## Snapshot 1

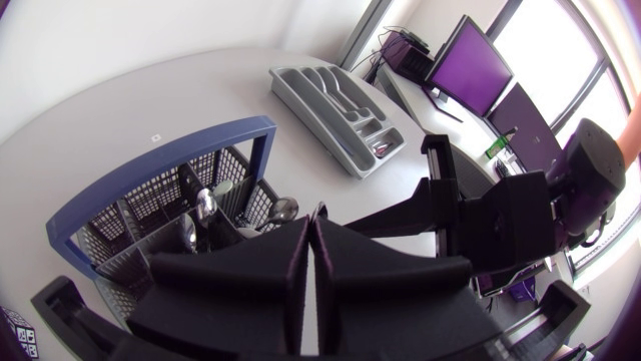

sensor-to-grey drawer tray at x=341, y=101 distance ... 26.4 inches
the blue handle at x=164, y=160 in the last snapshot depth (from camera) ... 4.8 inches
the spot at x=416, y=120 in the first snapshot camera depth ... 35.9 inches
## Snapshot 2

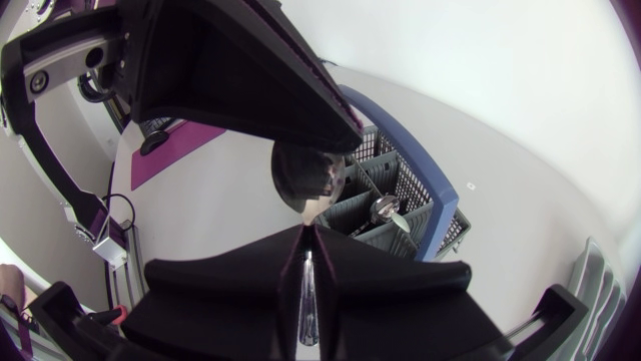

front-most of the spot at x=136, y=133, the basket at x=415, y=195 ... The basket at x=415, y=195
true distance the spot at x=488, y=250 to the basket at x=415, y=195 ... 6.8 inches
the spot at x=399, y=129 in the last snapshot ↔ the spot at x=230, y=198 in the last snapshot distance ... 14.6 inches
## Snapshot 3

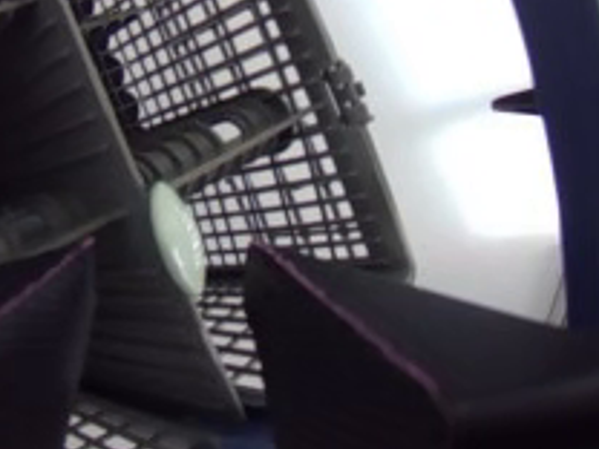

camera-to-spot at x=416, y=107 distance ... 16.2 inches
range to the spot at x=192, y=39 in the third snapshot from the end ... 20.8 inches
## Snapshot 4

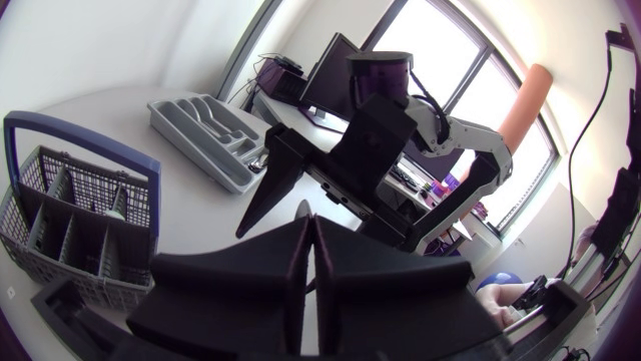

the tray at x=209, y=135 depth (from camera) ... 21.4 inches
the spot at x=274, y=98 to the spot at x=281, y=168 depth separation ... 45.4 inches
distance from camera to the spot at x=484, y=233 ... 100.4 inches
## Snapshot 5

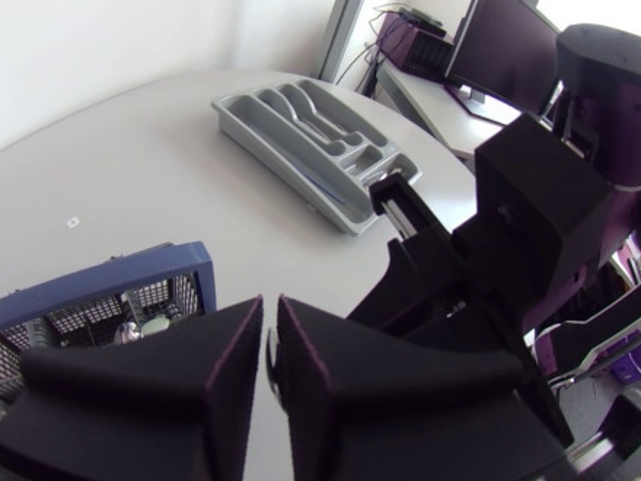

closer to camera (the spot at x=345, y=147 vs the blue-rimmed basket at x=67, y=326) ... The blue-rimmed basket at x=67, y=326
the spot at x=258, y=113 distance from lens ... 23.5 inches
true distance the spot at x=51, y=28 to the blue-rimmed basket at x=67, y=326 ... 20.1 inches
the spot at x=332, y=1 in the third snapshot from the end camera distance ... 14.4 inches
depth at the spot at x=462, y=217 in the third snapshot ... 17.3 inches
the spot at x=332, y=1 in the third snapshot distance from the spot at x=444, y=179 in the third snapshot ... 5.6 inches
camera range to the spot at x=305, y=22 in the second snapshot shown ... 35.2 inches
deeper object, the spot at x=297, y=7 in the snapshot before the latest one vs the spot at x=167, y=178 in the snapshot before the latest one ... The spot at x=297, y=7 in the snapshot before the latest one
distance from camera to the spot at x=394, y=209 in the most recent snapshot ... 6.8 inches
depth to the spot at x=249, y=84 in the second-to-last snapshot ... 56.1 inches
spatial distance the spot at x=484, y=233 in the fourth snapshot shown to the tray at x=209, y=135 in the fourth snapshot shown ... 143.8 inches
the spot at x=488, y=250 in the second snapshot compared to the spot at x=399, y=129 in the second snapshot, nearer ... The spot at x=399, y=129 in the second snapshot
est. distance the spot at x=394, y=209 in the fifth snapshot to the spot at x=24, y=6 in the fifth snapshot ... 24.4 inches
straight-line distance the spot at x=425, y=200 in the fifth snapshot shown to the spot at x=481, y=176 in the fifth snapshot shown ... 23.2 inches
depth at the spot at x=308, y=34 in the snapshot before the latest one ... 76.3 inches
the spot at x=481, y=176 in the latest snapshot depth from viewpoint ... 4.1 inches
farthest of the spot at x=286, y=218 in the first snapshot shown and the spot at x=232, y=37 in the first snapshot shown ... The spot at x=232, y=37 in the first snapshot shown
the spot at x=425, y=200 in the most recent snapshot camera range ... 26.2 inches
